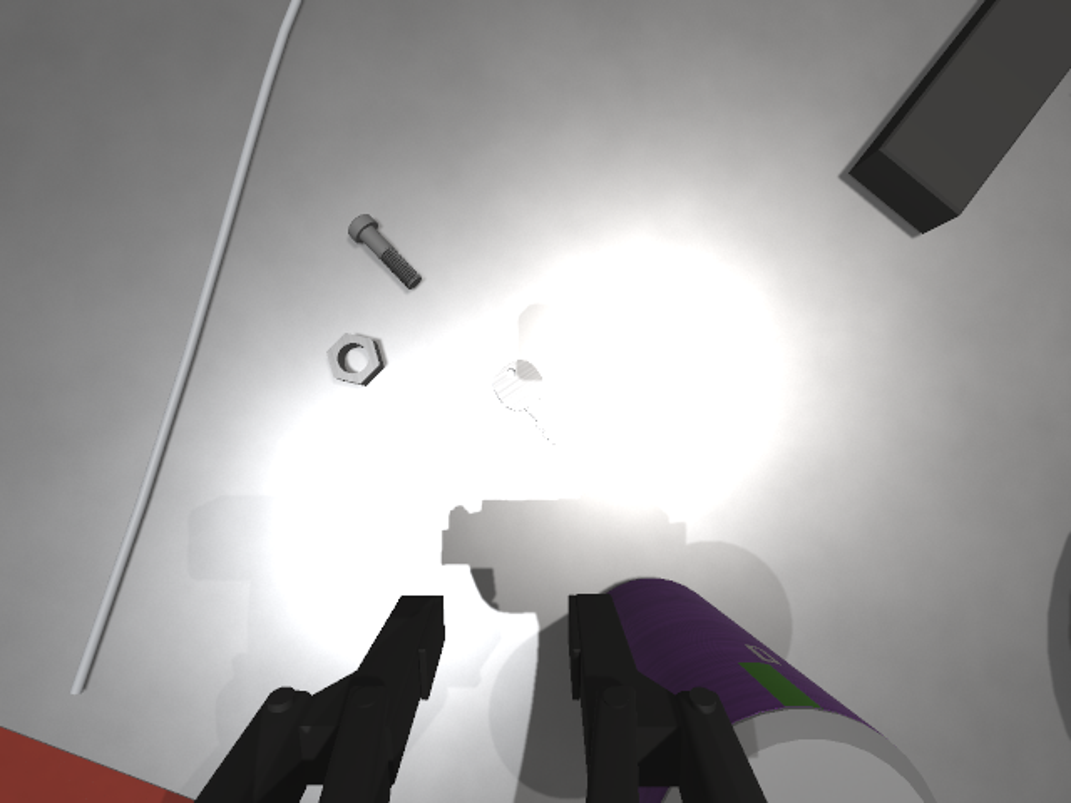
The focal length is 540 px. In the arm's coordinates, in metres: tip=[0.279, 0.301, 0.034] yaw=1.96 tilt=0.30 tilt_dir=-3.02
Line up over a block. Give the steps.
Block: pixel (969, 111)
Spot straight below the gripper: (504, 543)
Error right in the image: about 0.203 m
Error up in the image: about 0.187 m
Image right, in the arm's axes = (cos(yaw), sin(yaw)) = (cos(1.96), sin(1.96)) = (-0.379, 0.925)
Image up, in the arm's axes = (-sin(yaw), cos(yaw)) = (-0.925, -0.379)
Move = error right * image right + error up * image up = 0.203 * (-0.379, 0.925) + 0.187 * (-0.925, -0.379) = (-0.250, 0.117) m
Goal = tip + move = (0.279, 0.301) + (-0.250, 0.117) = (0.029, 0.418) m
Distance to move = sqrt((-0.250)^2 + 0.117^2) = 0.276 m
Lined up before the move (within 0.02 m)? 0.276 >= 0.02, so no
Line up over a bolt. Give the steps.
Bolt: pixel (382, 250)
Spot straight below the gripper: (504, 543)
Error right in the image: about -0.052 m
Error up in the image: about 0.124 m
Image right, in the arm's axes = (cos(yaw), sin(yaw)) = (cos(1.96), sin(1.96)) = (-0.379, 0.925)
Image up, in the arm's axes = (-sin(yaw), cos(yaw)) = (-0.925, -0.379)
Move = error right * image right + error up * image up = -0.052 * (-0.379, 0.925) + 0.124 * (-0.925, -0.379) = (-0.095, -0.095) m
Goal = tip + move = (0.279, 0.301) + (-0.095, -0.095) = (0.184, 0.206) m
Distance to move = sqrt((-0.095)^2 + (-0.095)^2) = 0.134 m
Lined up before the move (within 0.02 m)? 0.134 >= 0.02, so no
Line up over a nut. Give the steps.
Nut: pixel (343, 348)
Spot straight below the gripper: (504, 543)
Error right in the image: about -0.067 m
Error up in the image: about 0.082 m
Image right, in the arm's axes = (cos(yaw), sin(yaw)) = (cos(1.96), sin(1.96)) = (-0.379, 0.925)
Image up, in the arm's axes = (-sin(yaw), cos(yaw)) = (-0.925, -0.379)
Move = error right * image right + error up * image up = -0.067 * (-0.379, 0.925) + 0.082 * (-0.925, -0.379) = (-0.050, -0.093) m
Goal = tip + move = (0.279, 0.301) + (-0.050, -0.093) = (0.229, 0.208) m
Distance to move = sqrt((-0.050)^2 + (-0.093)^2) = 0.106 m
Lined up before the move (within 0.02 m)? 0.106 >= 0.02, so no
